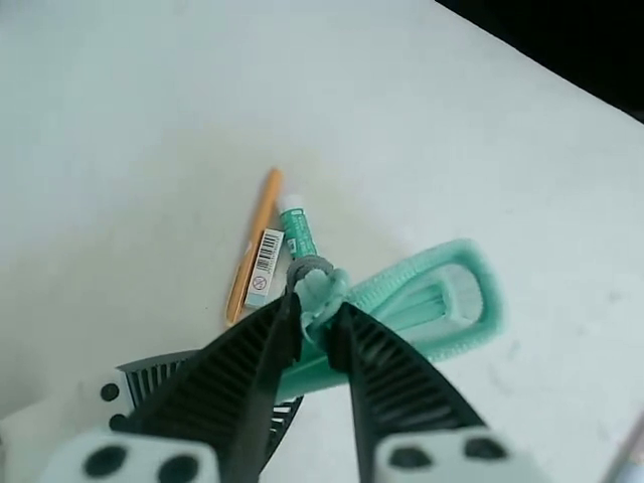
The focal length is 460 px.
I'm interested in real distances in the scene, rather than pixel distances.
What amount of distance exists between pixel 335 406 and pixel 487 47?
1.076ft

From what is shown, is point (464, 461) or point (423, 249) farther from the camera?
point (423, 249)

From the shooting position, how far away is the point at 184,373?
0.10 metres

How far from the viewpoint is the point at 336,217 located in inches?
14.32

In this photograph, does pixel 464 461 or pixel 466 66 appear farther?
pixel 466 66

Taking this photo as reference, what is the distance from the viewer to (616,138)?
385 mm

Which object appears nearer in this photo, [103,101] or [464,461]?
[464,461]

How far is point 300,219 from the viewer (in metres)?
0.35

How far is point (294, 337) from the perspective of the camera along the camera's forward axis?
13.2cm

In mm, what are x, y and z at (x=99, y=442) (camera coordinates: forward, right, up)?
(76, -36, -34)

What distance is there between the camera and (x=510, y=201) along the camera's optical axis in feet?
1.21

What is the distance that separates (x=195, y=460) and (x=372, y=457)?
2.9cm

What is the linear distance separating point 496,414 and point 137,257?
0.29 meters

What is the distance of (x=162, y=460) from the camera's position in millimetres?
72

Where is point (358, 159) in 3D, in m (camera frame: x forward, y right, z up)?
(0.378, 0.035, 0.062)

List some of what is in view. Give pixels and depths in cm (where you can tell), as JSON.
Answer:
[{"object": "green pouch", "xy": [432, 297]}, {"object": "yellow pencil", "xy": [254, 242], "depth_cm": 34.8}, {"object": "small green-topped tube", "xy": [298, 227], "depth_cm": 34.5}]

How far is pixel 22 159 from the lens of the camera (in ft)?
1.21

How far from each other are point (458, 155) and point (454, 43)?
0.11 m
